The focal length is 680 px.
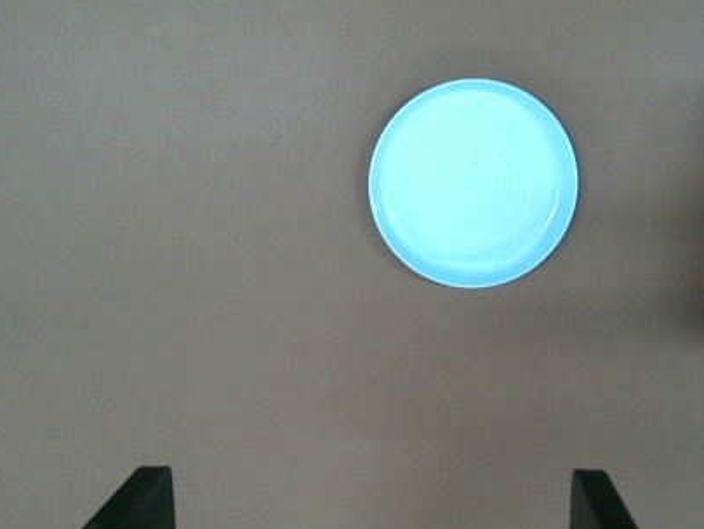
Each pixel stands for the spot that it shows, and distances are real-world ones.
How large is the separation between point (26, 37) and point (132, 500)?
0.61 meters

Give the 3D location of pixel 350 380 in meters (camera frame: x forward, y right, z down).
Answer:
(0.658, 0.000, 0.112)

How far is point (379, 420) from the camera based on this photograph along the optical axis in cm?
66.3

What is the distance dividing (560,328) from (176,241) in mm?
372

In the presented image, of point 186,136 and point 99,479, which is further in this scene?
point 99,479

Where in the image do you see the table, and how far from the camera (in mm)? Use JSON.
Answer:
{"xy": [372, 479], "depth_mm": 676}

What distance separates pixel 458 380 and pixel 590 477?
0.51 meters

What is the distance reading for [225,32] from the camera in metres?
0.61

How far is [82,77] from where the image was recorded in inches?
24.83

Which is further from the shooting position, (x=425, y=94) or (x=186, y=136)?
(x=186, y=136)

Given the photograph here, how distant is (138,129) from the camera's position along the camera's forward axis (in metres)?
0.63

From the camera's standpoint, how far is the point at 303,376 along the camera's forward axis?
0.66m

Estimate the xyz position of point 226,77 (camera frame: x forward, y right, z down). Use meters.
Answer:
(0.617, -0.112, -0.169)

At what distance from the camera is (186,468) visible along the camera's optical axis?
695mm

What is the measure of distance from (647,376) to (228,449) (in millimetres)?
417

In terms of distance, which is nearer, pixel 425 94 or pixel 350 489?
pixel 425 94

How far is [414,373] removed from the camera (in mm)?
650

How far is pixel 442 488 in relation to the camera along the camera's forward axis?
67.0cm
